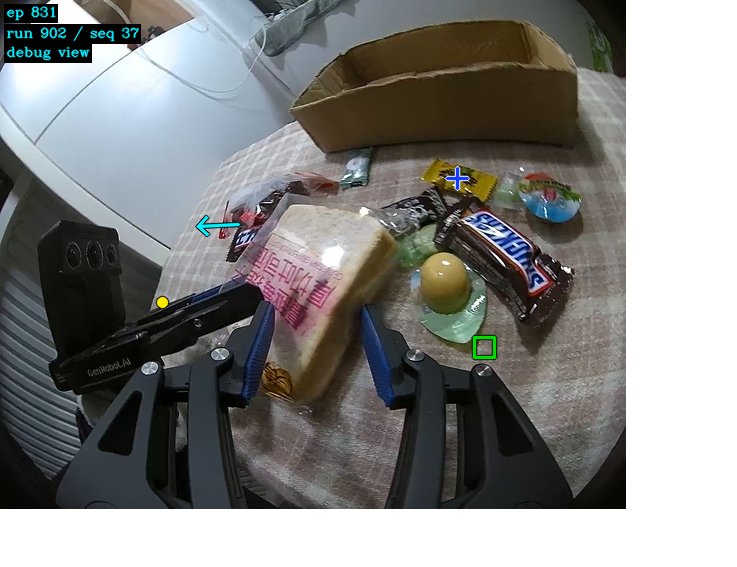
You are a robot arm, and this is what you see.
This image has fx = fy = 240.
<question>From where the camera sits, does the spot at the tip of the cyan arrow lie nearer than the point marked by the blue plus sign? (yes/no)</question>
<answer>no</answer>
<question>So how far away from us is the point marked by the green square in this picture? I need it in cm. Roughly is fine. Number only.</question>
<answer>8</answer>
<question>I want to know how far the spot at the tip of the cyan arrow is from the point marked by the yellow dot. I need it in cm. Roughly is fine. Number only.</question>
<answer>14</answer>
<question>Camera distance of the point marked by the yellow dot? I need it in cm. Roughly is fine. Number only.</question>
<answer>32</answer>
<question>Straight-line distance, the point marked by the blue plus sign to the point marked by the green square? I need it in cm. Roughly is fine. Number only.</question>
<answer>11</answer>
